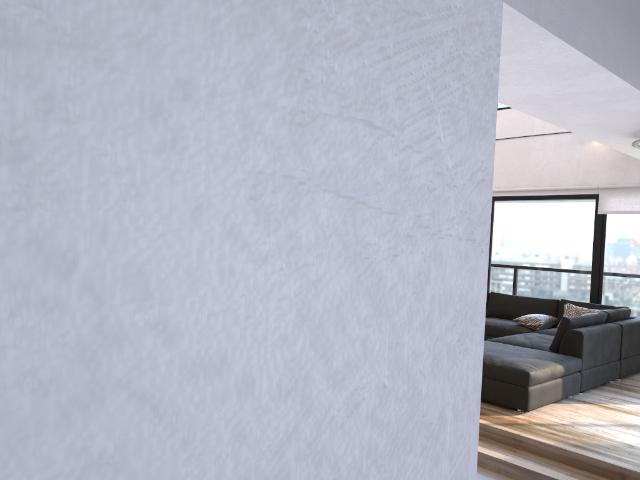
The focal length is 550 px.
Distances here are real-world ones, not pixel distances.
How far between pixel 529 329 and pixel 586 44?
4.95 m

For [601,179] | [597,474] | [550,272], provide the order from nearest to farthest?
[597,474], [601,179], [550,272]

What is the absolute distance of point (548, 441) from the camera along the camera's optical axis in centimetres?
376

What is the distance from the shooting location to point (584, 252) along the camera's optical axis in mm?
7222

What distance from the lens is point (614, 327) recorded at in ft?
18.1

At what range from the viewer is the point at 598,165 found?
7037 millimetres

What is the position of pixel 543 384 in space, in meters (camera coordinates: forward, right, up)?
(4.48, 1.81, -1.10)

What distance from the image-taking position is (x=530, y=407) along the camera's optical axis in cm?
433

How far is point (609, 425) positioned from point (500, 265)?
407 cm

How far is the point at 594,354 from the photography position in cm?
519

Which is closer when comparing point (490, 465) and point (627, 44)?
point (627, 44)

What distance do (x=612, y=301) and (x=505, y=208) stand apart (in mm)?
1916

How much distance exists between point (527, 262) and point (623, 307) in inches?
63.0

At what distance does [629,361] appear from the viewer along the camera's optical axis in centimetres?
582

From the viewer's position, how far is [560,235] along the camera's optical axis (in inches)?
293

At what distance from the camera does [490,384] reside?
454 centimetres

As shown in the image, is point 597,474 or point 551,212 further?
point 551,212

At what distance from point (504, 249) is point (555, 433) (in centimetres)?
442

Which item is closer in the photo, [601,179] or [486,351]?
[486,351]

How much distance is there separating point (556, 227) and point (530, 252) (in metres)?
0.49

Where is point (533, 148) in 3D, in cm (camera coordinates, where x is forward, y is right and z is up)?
(767, 295, 139)

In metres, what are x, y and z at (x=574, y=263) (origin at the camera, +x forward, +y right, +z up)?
(7.31, 3.35, -0.20)

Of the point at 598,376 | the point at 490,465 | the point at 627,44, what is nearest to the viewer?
the point at 627,44
